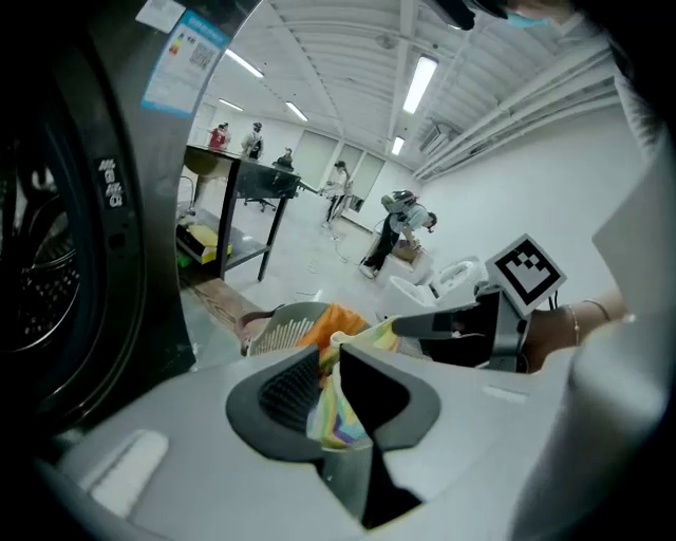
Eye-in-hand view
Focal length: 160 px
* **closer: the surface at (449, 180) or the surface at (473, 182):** the surface at (473, 182)
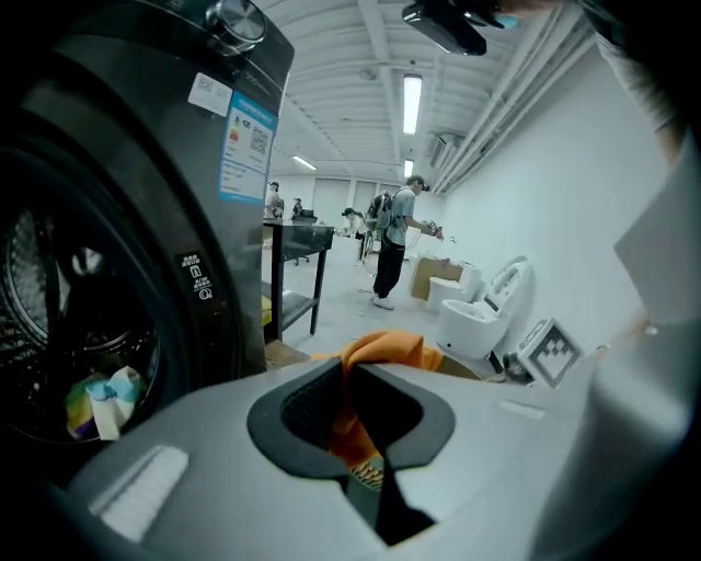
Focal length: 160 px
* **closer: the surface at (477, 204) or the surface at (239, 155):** the surface at (239, 155)
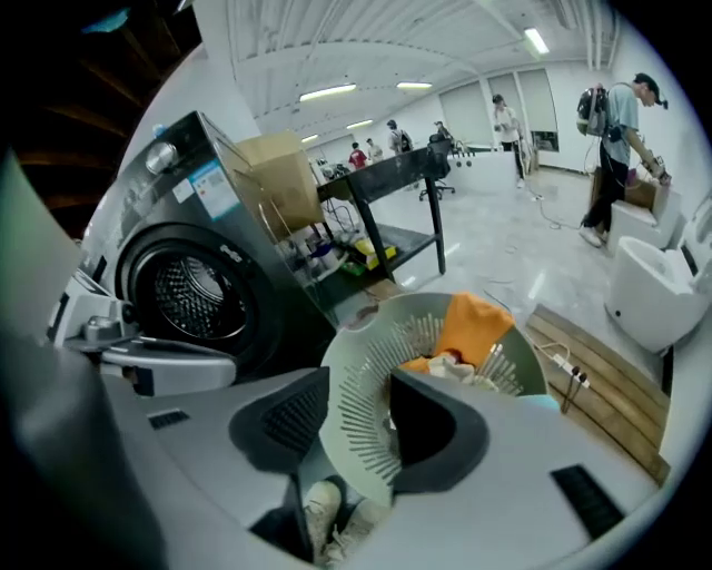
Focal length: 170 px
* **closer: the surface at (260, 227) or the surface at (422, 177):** the surface at (260, 227)
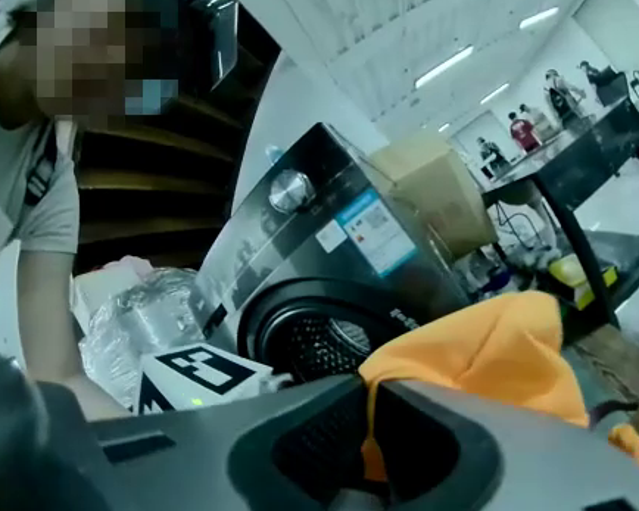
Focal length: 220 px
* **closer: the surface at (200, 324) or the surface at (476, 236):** the surface at (200, 324)
